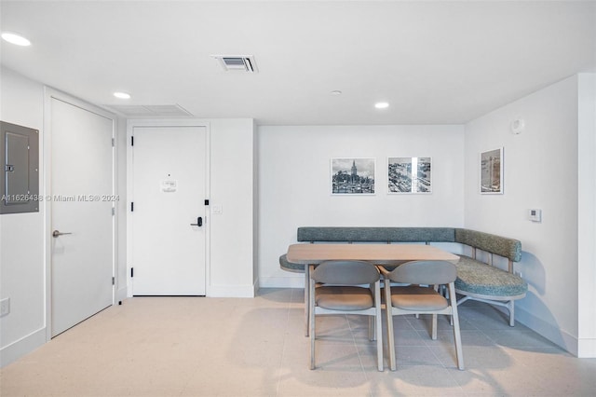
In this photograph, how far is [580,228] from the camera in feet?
7.75

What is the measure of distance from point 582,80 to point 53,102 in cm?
493

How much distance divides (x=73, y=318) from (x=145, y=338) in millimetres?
952

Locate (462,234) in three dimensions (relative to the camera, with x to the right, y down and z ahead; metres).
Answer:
(2.35, 0.51, 3.87)

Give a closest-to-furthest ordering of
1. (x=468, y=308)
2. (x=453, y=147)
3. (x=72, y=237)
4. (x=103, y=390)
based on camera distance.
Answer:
1. (x=103, y=390)
2. (x=72, y=237)
3. (x=468, y=308)
4. (x=453, y=147)

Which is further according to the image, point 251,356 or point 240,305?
point 240,305

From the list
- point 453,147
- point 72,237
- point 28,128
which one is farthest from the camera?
point 453,147

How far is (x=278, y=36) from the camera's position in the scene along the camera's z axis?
179cm

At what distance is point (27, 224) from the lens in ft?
7.97

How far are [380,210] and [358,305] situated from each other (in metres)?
2.21

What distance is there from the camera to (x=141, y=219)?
12.5ft

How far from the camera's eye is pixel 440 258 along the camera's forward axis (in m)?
2.45

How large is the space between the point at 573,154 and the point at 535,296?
1479mm

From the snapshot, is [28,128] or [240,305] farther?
[240,305]

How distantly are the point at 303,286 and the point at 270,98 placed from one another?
2.81m

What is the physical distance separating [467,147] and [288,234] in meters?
3.00

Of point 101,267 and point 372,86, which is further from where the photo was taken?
point 101,267

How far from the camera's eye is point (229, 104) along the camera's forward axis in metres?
3.19

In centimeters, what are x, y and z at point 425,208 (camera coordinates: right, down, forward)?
(196, 15, 417)

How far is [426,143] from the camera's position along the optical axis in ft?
13.6

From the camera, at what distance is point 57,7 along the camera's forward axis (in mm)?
1524

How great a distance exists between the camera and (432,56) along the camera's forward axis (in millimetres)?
2043

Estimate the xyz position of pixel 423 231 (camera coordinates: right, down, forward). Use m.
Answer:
(1.87, 0.49, 4.04)
